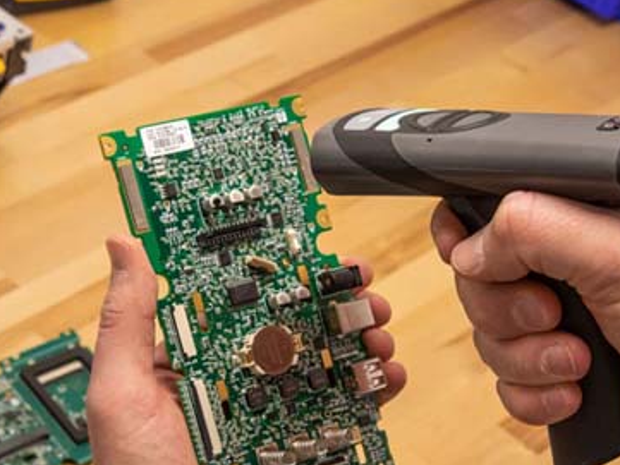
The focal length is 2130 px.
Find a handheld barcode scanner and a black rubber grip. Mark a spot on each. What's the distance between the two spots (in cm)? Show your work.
Handheld barcode scanner: at (541, 167), depth: about 81.5 cm
Black rubber grip: at (598, 386), depth: about 89.4 cm
Offset in the image plane: about 9.2 cm
Depth offset = 89.4 - 81.5 = 7.9 cm
Total distance = sqrt(offset in the image plane^2 + depth offset^2) = sqrt(9.2^2 + 7.9^2) = 12.1 cm
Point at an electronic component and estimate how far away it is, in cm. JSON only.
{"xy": [255, 314], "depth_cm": 90.4}
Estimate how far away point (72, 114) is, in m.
1.211
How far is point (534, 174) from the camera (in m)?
0.819
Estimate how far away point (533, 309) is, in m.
0.878
